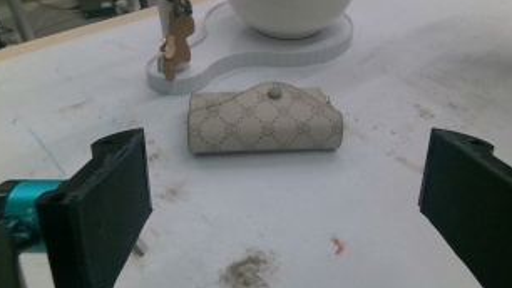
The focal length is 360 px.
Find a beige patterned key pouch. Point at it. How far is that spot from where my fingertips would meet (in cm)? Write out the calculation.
Where the fingertips would meet: at (283, 169), depth ≈ 11.4 cm
Beige patterned key pouch: at (273, 116), depth ≈ 25.2 cm
Ahead = object depth - fingertip depth = 25.2 - 11.4 = 13.8 cm
Right of the fingertips ≈ 0.5 cm
Down from the fingertips ≈ -2.8 cm
Straight-line distance = √(ahead² + right² + down²) = √(13.8² + 0.5² + (-2.8)²) = 14.1 cm
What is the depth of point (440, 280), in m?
0.192
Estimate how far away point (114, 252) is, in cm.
8.1
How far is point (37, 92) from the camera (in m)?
0.319
